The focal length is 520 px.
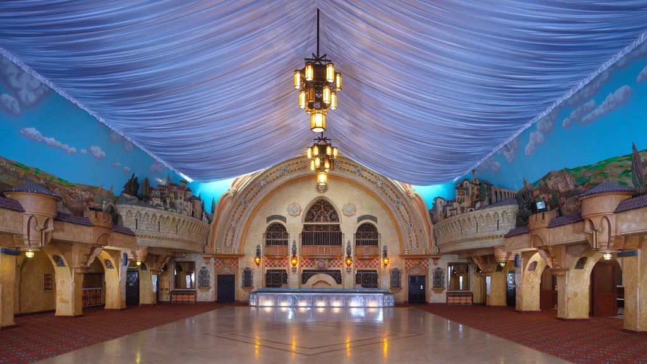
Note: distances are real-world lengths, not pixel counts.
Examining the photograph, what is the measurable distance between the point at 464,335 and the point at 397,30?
760cm

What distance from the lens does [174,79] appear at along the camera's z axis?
10328 mm

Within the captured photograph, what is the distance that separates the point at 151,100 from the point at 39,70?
2.17 meters

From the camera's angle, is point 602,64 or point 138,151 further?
point 138,151

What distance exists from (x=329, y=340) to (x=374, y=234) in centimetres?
1509

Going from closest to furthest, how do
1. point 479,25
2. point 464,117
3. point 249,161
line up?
point 479,25, point 464,117, point 249,161

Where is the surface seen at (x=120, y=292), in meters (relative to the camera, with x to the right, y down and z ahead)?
(-7.68, 4.17, 19.48)

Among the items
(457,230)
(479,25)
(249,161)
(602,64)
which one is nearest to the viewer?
(479,25)

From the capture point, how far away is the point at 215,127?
13656 mm

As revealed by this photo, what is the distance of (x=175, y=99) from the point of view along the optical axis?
11.3 m

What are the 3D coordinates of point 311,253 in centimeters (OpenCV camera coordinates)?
(-59, 356, 2578)

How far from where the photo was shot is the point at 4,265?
13328 millimetres

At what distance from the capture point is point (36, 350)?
32.0 ft

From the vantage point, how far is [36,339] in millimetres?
11219

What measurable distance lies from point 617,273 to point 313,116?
17.4m

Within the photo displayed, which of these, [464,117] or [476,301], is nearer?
[464,117]

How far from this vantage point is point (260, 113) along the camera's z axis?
13938 millimetres

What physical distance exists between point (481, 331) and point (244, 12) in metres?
9.75

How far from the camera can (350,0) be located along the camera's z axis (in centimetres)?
840

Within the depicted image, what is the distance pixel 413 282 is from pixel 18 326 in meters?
17.2

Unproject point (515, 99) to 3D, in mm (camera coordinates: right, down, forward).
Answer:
(3995, -1712, 10695)

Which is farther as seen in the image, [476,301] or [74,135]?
[476,301]

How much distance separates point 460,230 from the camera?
70.4 ft
